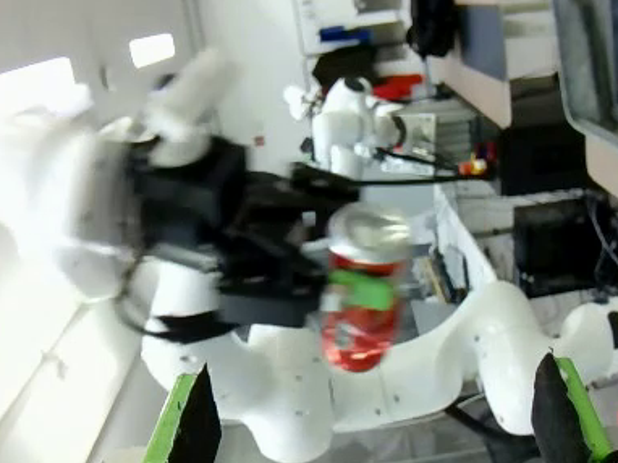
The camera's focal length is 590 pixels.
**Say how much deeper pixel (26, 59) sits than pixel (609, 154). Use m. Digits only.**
1.67

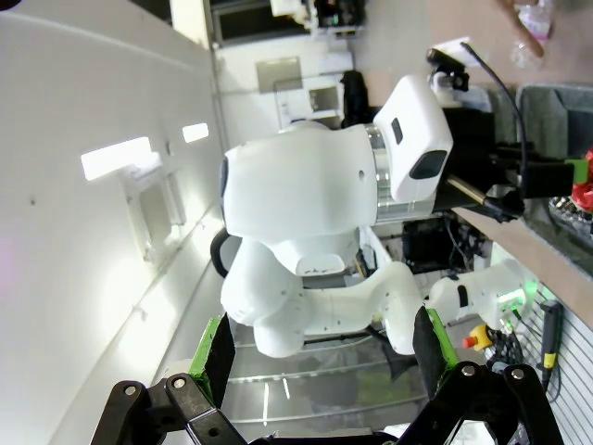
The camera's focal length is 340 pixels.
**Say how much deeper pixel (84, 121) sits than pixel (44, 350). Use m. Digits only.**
0.63

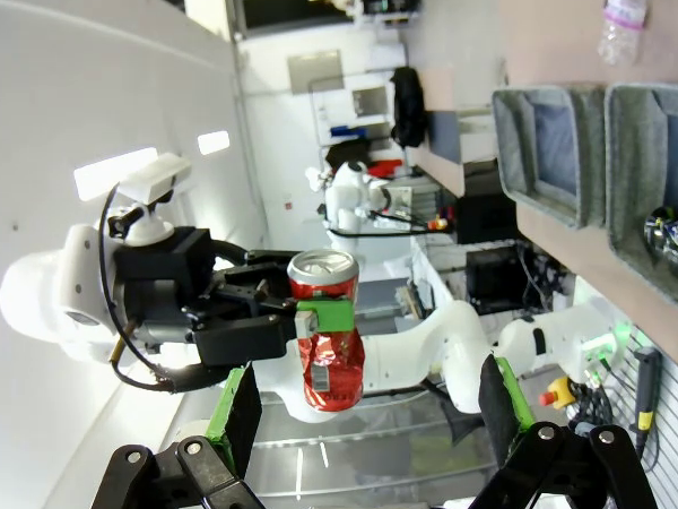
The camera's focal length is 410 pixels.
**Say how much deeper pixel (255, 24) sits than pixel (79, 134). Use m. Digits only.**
3.51

